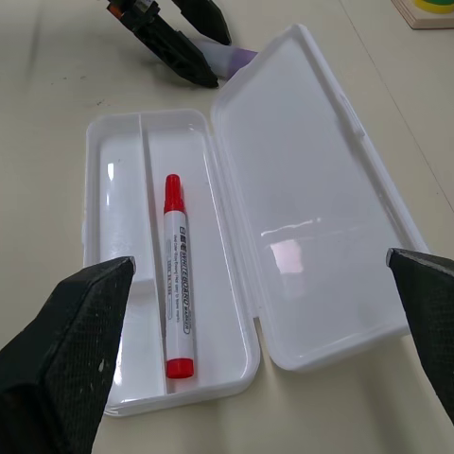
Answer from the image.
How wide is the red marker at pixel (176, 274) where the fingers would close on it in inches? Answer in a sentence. From the image, the width of the red marker at pixel (176, 274) is estimated at 0.6 in.
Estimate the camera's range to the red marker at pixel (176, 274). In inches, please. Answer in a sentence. The camera sees the red marker at pixel (176, 274) at a depth of 8.8 in.
